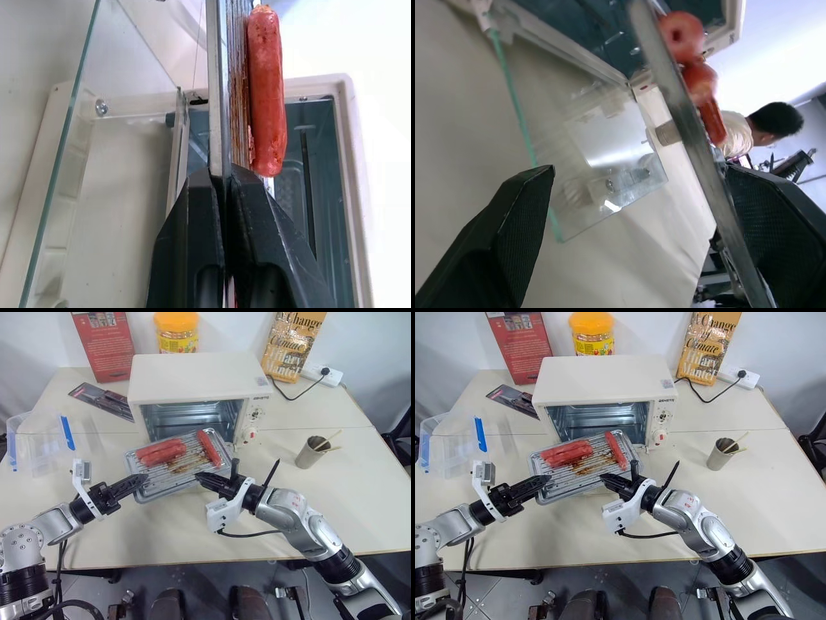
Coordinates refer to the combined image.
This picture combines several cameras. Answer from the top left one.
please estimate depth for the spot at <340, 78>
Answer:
That's 245 mm.
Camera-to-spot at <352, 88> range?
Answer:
Depth: 240 mm.
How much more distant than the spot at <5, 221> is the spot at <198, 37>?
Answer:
363 mm behind.
